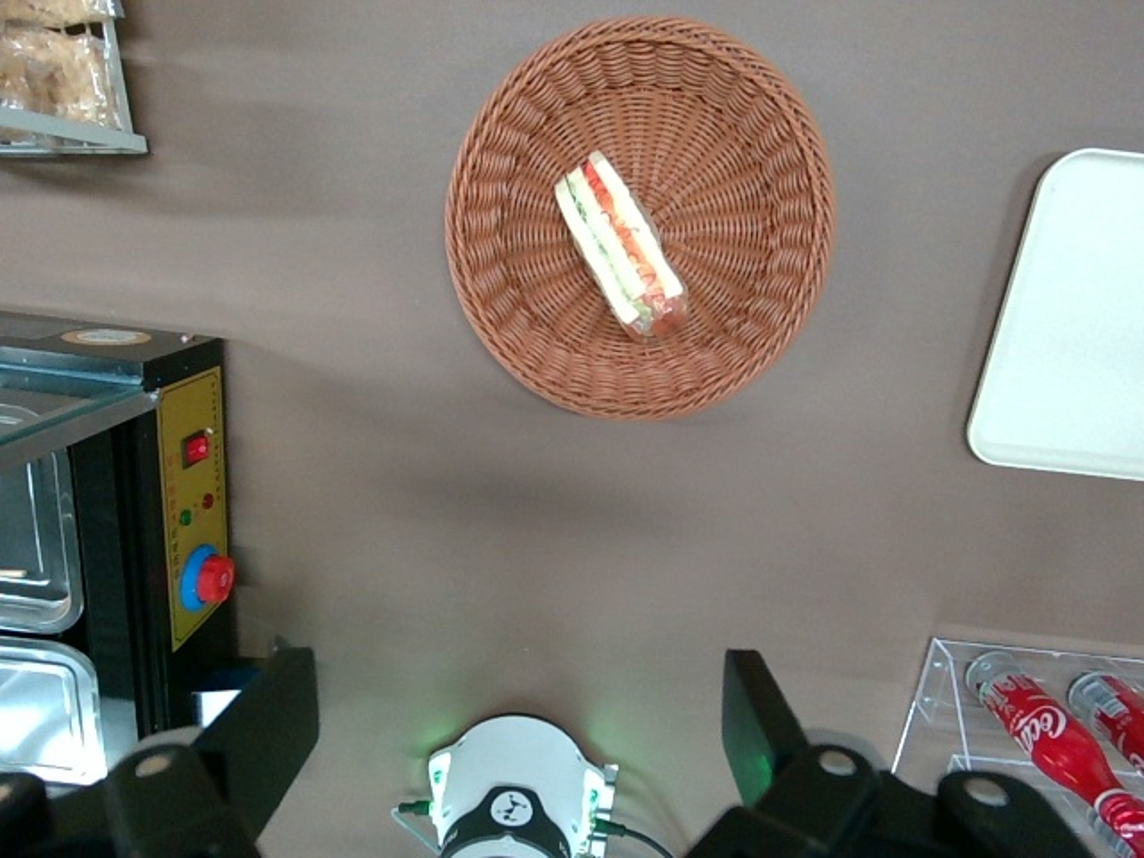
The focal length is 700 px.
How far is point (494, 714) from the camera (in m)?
0.731
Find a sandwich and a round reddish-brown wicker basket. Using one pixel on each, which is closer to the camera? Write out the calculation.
Sandwich: pixel (621, 243), depth ≈ 49.0 cm
Round reddish-brown wicker basket: pixel (760, 304), depth ≈ 56.8 cm
Depths: 49.0 < 56.8
Answer: sandwich
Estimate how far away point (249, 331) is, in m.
0.611
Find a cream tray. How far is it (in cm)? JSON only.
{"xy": [1073, 322], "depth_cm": 58.8}
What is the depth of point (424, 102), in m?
0.552
